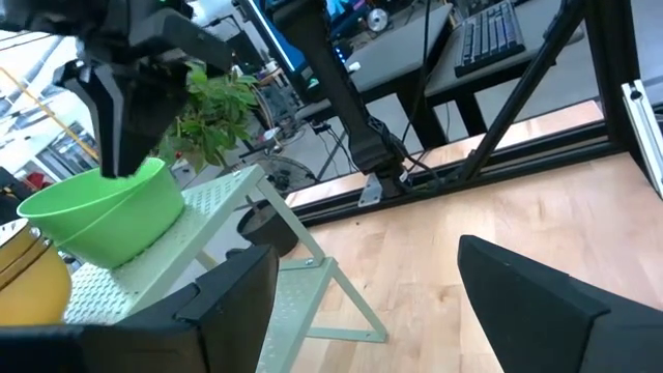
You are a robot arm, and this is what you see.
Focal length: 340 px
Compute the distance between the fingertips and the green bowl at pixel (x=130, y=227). 24.1 cm
